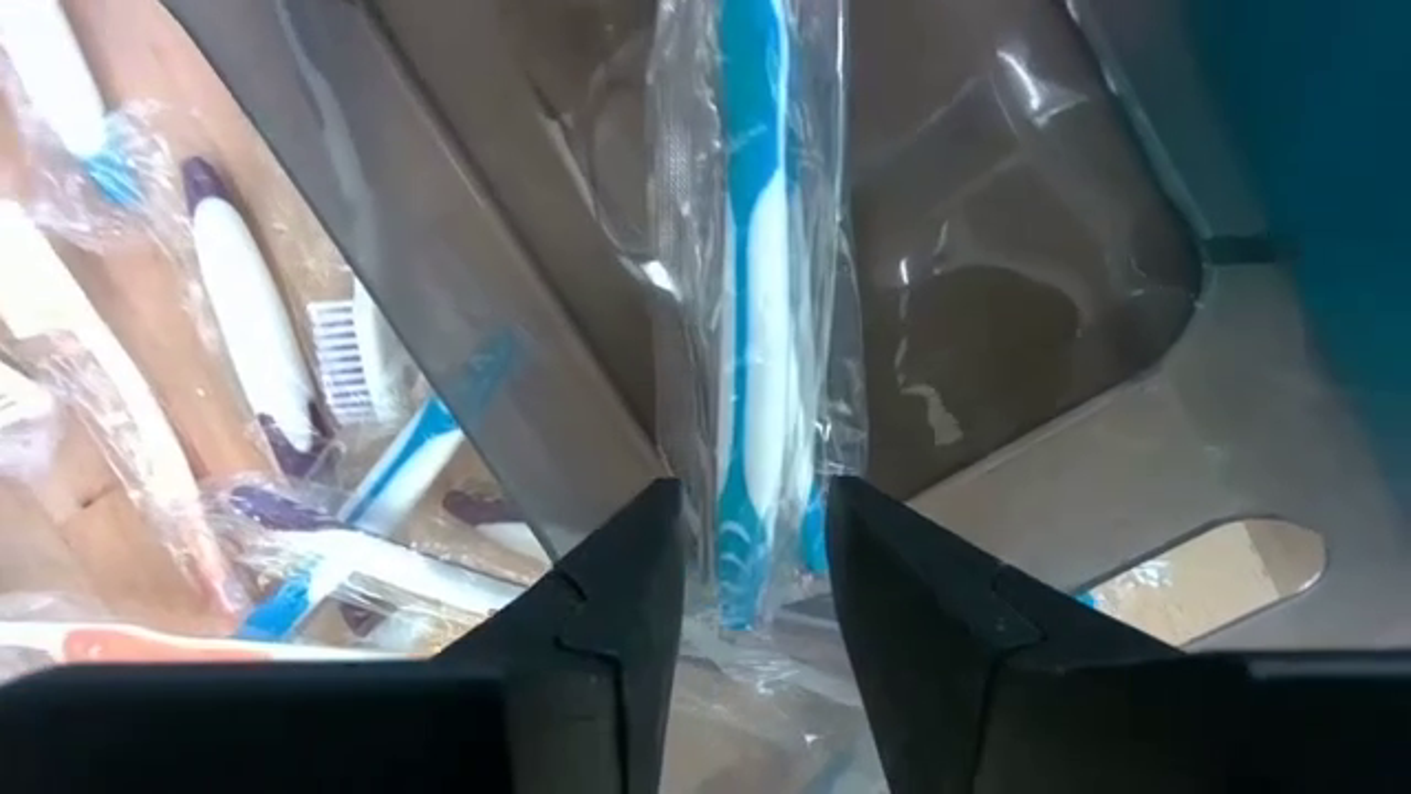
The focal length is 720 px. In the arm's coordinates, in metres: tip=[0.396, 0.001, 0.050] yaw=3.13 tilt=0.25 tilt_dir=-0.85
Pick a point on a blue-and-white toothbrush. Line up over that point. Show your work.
Blue-and-white toothbrush: at (757, 373)
Spot straight below the gripper: (779, 482)
Offset right in the picture ≈ -0.004 m
Offset up in the picture ≈ 0.019 m
Picture right, in the arm's axes = (cos(yaw), sin(yaw)) = (cos(3.13), sin(3.13)) = (-1.000, 0.012)
Picture up, in the arm's axes = (-sin(yaw), cos(yaw)) = (-0.012, -1.000)
Move = offset right × picture right + offset up × picture up = -0.004 × (-1.000, 0.012) + 0.019 × (-0.012, -1.000) = (0.004, -0.019) m
New position = tip + move = (0.396, 0.001) + (0.004, -0.019) = (0.400, -0.018) m
Length of the move = √(0.004² + (-0.019)²) = 0.019 m
Lined up to begin with (within 0.02 m)? 0.019 < 0.02, so yes
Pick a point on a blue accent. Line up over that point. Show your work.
Blue accent: at (766, 47)
Spot straight below the gripper: (779, 482)
Offset right in the picture ≈ -0.004 m
Offset up in the picture ≈ 0.072 m
Picture right, in the arm's axes = (cos(yaw), sin(yaw)) = (cos(3.13), sin(3.13)) = (-1.000, 0.012)
Picture up, in the arm's axes = (-sin(yaw), cos(yaw)) = (-0.012, -1.000)
Move = offset right × picture right + offset up × picture up = -0.004 × (-1.000, 0.012) + 0.072 × (-0.012, -1.000) = (0.003, -0.072) m
New position = tip + move = (0.396, 0.001) + (0.003, -0.072) = (0.399, -0.071) m
Length of the move = √(0.003² + (-0.072)²) = 0.072 m
Lined up to begin with (within 0.02 m)? 0.072 ≥ 0.02, so no
